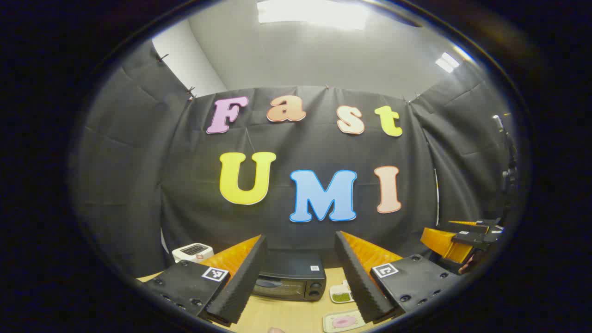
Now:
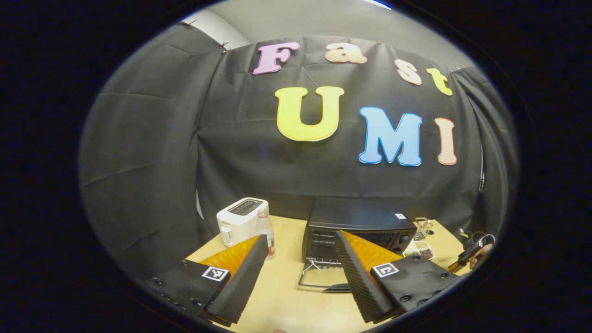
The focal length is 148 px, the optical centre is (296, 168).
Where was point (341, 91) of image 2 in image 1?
[273, 157]
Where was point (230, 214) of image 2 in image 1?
[181, 253]
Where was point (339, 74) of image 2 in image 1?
[277, 135]
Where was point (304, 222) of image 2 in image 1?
hidden
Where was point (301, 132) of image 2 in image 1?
[238, 196]
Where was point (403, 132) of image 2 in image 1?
[334, 191]
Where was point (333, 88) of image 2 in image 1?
[267, 154]
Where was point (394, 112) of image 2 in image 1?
[327, 171]
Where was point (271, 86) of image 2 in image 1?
[219, 147]
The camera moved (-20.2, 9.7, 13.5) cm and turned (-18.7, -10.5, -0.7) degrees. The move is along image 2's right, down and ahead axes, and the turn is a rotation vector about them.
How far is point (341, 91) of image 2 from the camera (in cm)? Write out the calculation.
In image 1: (273, 157)
Lens distortion: too large to triangulate
Estimated depth: about 65.3 cm
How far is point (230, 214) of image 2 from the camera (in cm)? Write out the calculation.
In image 1: (181, 253)
Lens distortion: too large to triangulate
Estimated depth: about 48.7 cm
